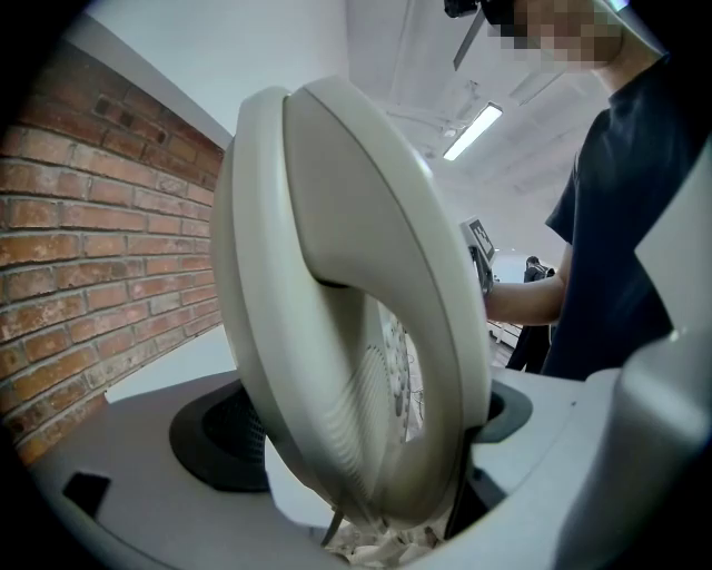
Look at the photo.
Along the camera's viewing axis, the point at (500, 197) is 9.3 ft out.
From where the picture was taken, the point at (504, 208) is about 9.5 ft away.
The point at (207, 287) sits 1.7 ft from the camera.
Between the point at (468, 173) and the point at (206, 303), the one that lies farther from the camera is the point at (468, 173).
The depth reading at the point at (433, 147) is 6.9 ft.
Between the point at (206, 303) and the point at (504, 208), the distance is 16.0 ft.
